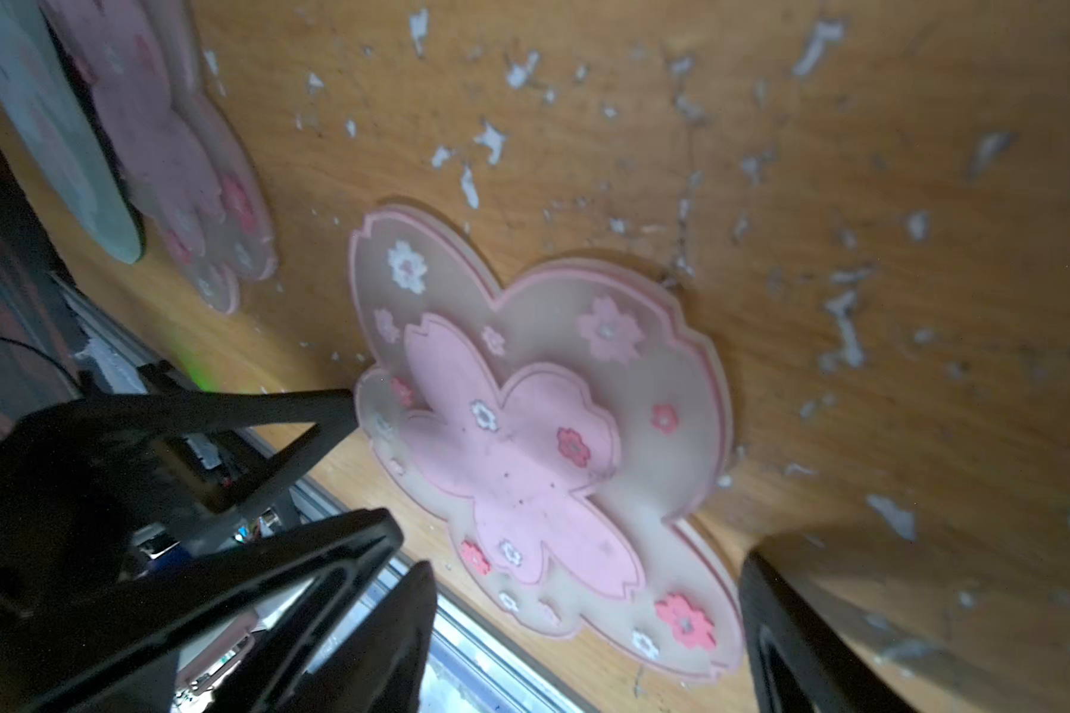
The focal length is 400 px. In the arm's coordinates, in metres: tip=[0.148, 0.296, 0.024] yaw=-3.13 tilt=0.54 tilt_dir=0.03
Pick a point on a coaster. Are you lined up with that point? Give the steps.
Coaster: pixel (543, 444)
Going straight down, the gripper lands at: (612, 522)
Error right in the image ≈ -0.022 m
Error up in the image ≈ 0.016 m
Image right, in the arm's axes = (cos(yaw), sin(yaw)) = (cos(-3.13), sin(-3.13)) = (-1.000, -0.012)
Image up, in the arm's axes = (-sin(yaw), cos(yaw)) = (0.012, -1.000)
Move = error right · image right + error up · image up = -0.022 · (-1.000, -0.012) + 0.016 · (0.012, -1.000) = (0.022, -0.016) m
New position = tip + move = (0.148, 0.296) + (0.022, -0.016) = (0.170, 0.280) m
Distance to move = √(0.022² + (-0.016)²) = 0.027 m
Lined up (within 0.02 m)? 0.027 ≥ 0.02, so no
